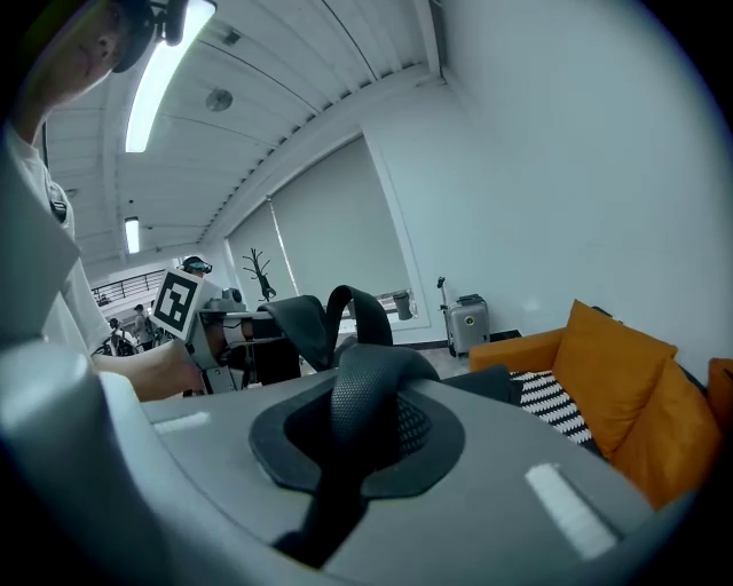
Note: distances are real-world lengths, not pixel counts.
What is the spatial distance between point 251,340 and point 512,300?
6.329 feet

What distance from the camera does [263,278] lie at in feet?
7.208

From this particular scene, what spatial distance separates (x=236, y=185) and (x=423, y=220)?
2.986 metres

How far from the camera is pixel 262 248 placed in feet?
9.112

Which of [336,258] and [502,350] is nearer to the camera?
[502,350]

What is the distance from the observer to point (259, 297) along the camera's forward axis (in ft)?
10.375

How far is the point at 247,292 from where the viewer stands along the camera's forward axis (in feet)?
10.917

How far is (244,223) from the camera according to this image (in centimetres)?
285.4

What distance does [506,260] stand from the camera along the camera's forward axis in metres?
1.299

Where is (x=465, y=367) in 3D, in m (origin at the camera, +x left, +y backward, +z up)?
(-0.910, -1.365, -0.728)

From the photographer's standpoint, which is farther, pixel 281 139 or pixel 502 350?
pixel 281 139

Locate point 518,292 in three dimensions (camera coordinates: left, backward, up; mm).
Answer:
(-1430, -1312, -42)

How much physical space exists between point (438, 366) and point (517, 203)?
1.675 meters

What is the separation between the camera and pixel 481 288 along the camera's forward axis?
1.462 m

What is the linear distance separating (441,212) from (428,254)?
413 millimetres

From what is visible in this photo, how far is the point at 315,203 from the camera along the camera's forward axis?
6.942ft

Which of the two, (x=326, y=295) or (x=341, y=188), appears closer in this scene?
(x=341, y=188)
